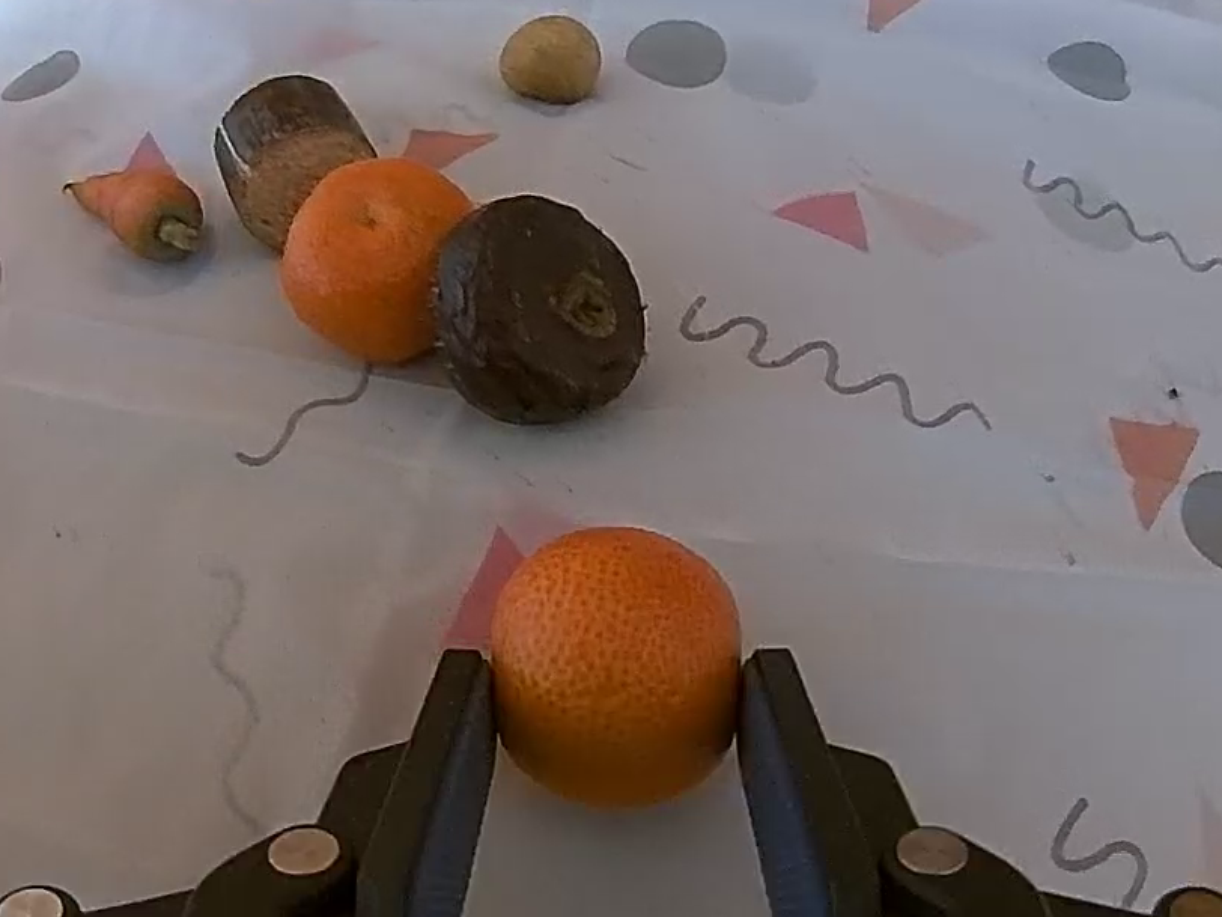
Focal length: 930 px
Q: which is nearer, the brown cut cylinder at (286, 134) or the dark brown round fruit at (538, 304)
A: dark brown round fruit
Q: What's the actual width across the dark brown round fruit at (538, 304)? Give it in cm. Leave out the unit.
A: 3.9
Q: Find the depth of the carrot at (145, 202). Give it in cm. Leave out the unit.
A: 18.9
